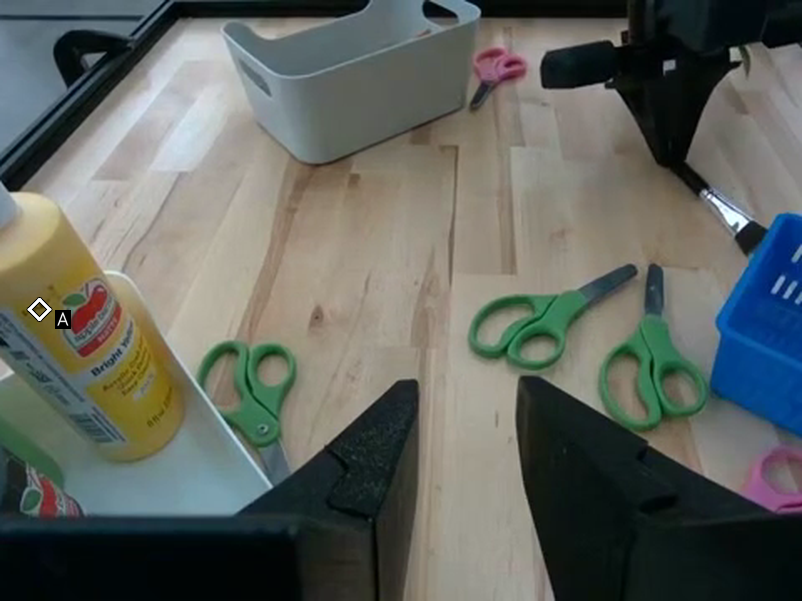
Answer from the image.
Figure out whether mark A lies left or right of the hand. Left
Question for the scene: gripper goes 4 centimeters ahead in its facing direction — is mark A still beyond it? Yep
